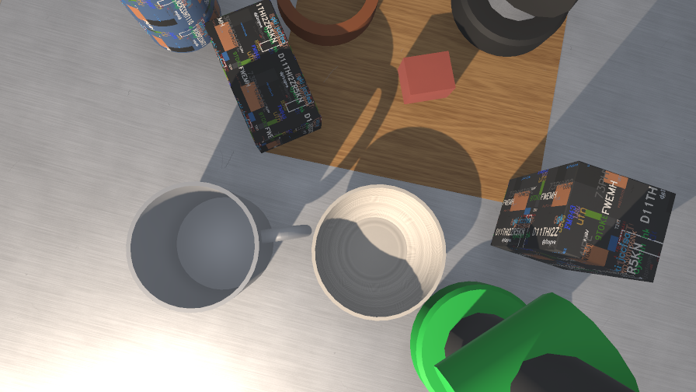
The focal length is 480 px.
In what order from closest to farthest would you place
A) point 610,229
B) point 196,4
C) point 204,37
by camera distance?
1. point 610,229
2. point 196,4
3. point 204,37

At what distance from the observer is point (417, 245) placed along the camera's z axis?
1.453 ft

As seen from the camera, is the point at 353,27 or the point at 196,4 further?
the point at 353,27

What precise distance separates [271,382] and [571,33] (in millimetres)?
444

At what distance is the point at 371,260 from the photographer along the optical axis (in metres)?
0.45

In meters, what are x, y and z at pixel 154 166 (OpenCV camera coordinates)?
(-0.178, -0.027, 0.444)

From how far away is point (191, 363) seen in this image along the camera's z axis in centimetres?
43.3

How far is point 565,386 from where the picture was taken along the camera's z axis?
0.833 feet

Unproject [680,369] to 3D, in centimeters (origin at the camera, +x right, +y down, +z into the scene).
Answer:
(31.9, 16.7, 46.2)

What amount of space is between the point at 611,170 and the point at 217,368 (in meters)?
0.42

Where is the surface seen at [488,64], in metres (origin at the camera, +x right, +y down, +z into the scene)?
(0.137, -0.129, 0.471)

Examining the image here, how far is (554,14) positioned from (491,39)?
7.5 cm

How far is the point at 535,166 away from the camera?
0.47 m

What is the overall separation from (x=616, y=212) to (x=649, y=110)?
0.667 ft

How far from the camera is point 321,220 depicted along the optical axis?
41.0 cm

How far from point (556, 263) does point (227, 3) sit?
1.269 feet

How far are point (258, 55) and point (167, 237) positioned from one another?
6.81 inches

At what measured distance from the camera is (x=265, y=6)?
41.5cm

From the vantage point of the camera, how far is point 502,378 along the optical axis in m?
0.29

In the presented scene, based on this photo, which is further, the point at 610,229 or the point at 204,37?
the point at 204,37

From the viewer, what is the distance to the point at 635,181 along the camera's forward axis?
34.2 centimetres

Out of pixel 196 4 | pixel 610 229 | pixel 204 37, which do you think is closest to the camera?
pixel 610 229

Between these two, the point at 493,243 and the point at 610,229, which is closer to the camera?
the point at 610,229
